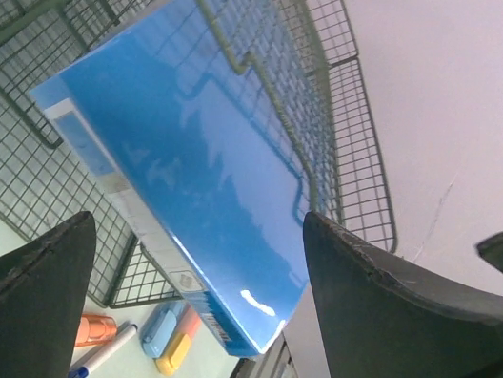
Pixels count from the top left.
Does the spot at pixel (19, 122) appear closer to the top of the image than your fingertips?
Yes.
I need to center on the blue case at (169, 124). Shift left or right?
For the blue case at (169, 124), it's left.
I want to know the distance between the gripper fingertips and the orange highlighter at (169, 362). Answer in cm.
30.3 centimetres.
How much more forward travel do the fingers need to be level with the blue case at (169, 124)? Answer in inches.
Approx. 1.9 inches.
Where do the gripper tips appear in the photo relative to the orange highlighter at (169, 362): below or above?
In the photo, the gripper tips are above the orange highlighter at (169, 362).
